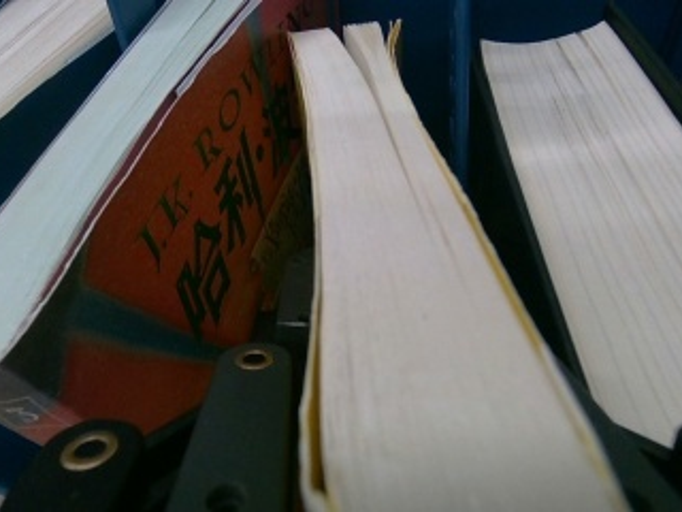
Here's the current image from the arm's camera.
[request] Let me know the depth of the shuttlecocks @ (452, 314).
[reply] not in the image
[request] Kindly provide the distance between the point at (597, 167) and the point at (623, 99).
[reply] 28 millimeters
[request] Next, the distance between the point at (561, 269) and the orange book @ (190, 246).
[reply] 73 millimeters
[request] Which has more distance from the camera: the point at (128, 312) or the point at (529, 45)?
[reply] the point at (529, 45)
